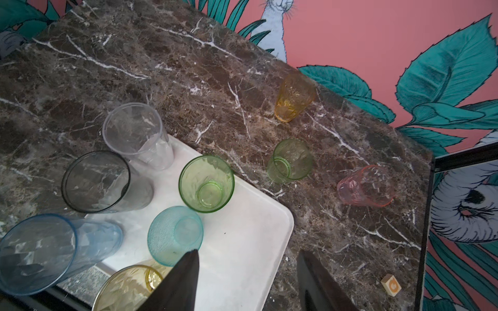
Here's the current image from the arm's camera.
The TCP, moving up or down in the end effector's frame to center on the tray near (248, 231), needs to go 8.5in down.
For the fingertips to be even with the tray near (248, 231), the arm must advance 8.5in.
